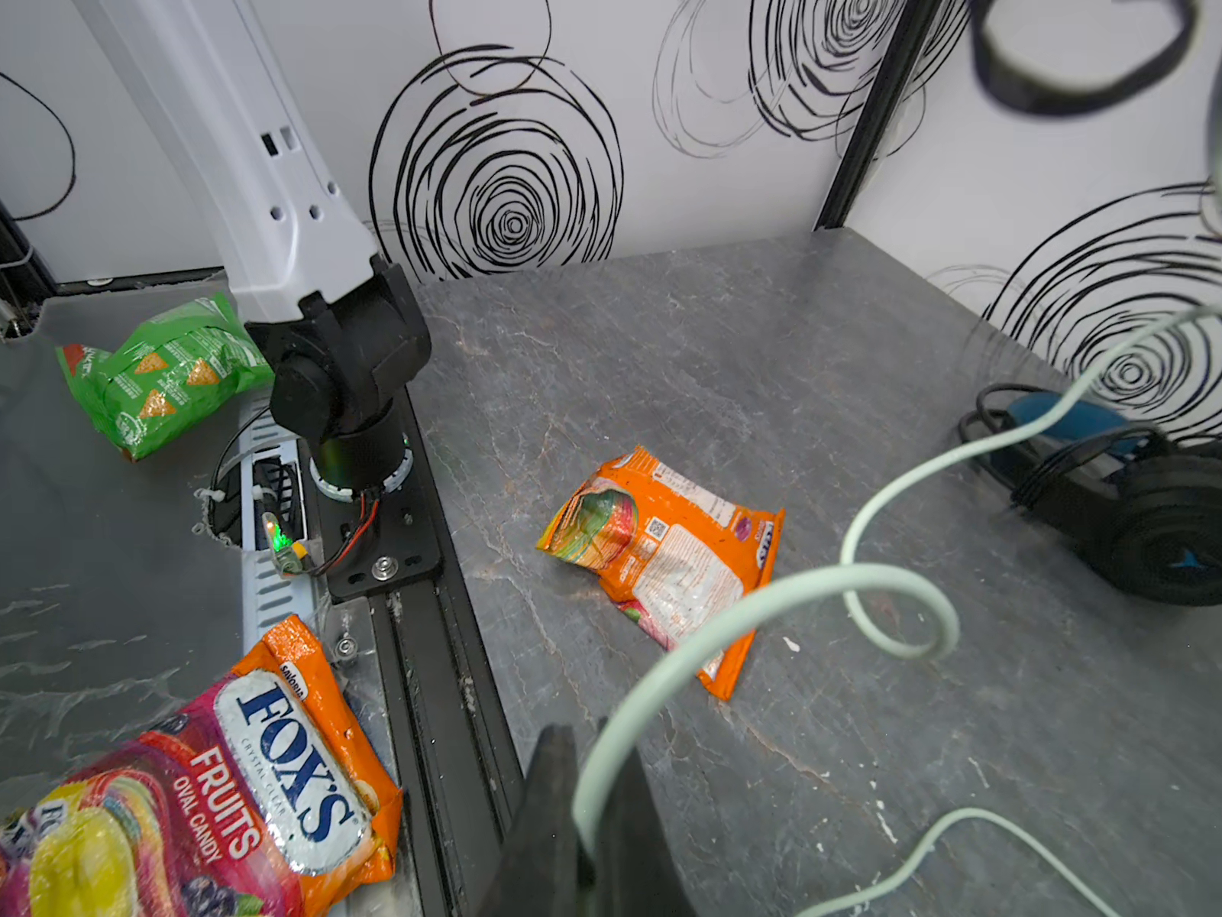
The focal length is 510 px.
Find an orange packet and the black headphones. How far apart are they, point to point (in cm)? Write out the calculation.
Orange packet: pixel (677, 549), depth ≈ 32.2 cm
Black headphones: pixel (1150, 539), depth ≈ 35.9 cm
Difference across the image ≈ 34.0 cm
Depth difference = 35.9 - 32.2 = 3.7 cm
Distance = √(difference across the image² + depth difference²) = √(34.0² + 3.7²) = 34.2 cm
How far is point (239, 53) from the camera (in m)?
0.223
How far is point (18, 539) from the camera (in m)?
0.327
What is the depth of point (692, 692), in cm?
31.2
